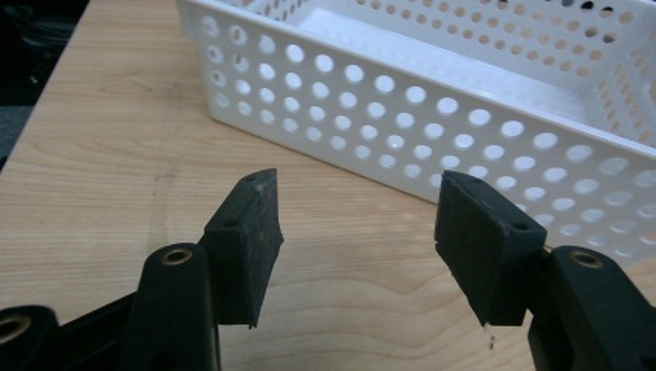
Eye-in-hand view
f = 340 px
Question: Guess how far the basket wall at x=432, y=132 is from the lens. In cm, please. Just the number.
Answer: 16.9

Question: Guess how far point x=280, y=198 is from the lens. In cm, please. Just the number.
Answer: 19.2

Question: Guess how far point x=449, y=214 is from the lens. In cm, please. Just the number.
Answer: 9.6

Question: Guess how far point x=514, y=195 is from the lens. In cm, please. Just the number.
Answer: 17.6

Question: Guess how far point x=362, y=73 is from the lens. In cm, please. Just the number.
Answer: 16.0

Question: Guess how far point x=129, y=62 is from the lens. In cm, please. Just the number.
Answer: 24.8

Question: Need to know if point x=19, y=27 is further from the camera than point x=20, y=285. Answer yes or no.
Answer: yes

Question: What distance is there between the basket wall at x=432, y=132 and point x=19, y=27 in cm? Just the number.
Answer: 185.7

